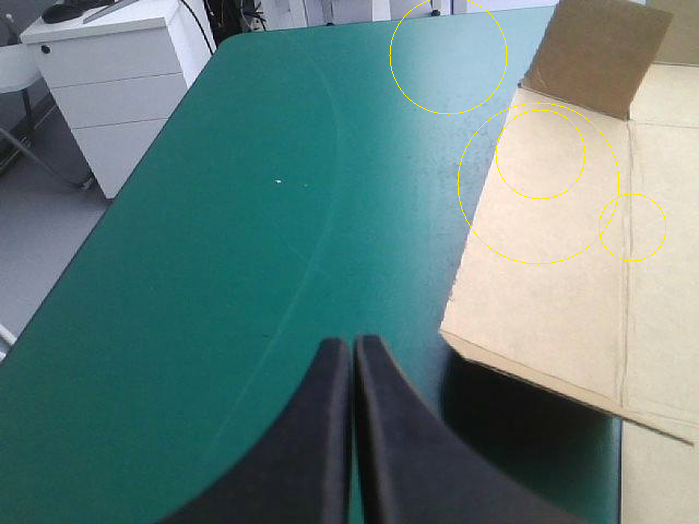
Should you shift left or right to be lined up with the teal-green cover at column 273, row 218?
Left
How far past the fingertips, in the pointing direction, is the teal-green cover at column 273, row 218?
30.7 cm
